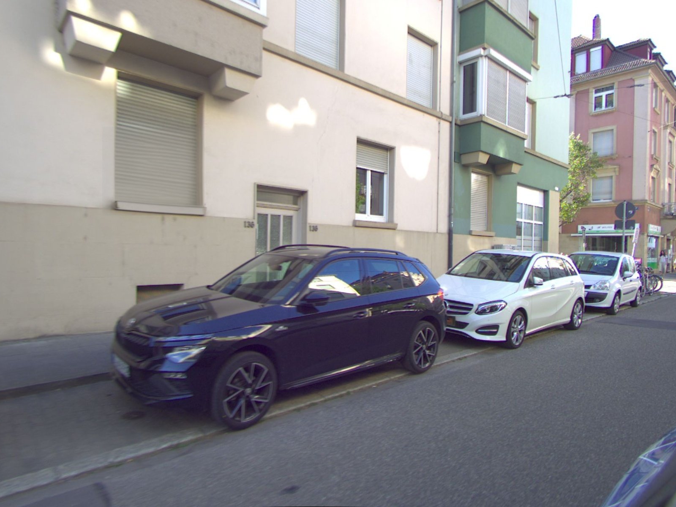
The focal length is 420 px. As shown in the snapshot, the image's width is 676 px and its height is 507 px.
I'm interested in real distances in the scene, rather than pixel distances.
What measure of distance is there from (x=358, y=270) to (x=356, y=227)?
17.6 feet

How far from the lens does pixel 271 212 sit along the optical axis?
8710mm

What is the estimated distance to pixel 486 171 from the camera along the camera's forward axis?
48.4 ft

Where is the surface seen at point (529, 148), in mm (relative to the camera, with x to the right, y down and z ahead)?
(7319, -3908, 16493)

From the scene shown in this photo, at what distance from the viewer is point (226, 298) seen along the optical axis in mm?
4013

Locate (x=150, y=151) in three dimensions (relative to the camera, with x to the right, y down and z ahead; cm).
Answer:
(-521, -273, 1138)

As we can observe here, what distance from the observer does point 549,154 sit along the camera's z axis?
1786cm

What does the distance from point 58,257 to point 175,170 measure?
2984 millimetres

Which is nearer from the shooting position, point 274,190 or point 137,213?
point 137,213

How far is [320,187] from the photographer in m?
9.35

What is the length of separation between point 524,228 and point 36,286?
53.3ft

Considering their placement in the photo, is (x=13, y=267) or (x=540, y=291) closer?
(x=13, y=267)

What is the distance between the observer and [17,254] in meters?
5.51

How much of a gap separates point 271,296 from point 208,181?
164 inches

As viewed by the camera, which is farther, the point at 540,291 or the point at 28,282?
the point at 540,291

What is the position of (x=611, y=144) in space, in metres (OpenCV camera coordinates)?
(20.06, -7.70, 31.81)

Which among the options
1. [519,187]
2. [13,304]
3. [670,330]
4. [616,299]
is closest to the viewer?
[13,304]

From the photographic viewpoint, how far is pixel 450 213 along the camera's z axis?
13.0 metres

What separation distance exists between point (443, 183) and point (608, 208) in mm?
25478

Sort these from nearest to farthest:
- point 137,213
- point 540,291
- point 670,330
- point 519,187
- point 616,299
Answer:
point 137,213 < point 540,291 < point 670,330 < point 616,299 < point 519,187

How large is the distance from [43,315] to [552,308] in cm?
836

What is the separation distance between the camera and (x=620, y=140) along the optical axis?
31296 mm

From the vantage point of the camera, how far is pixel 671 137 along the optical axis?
110ft
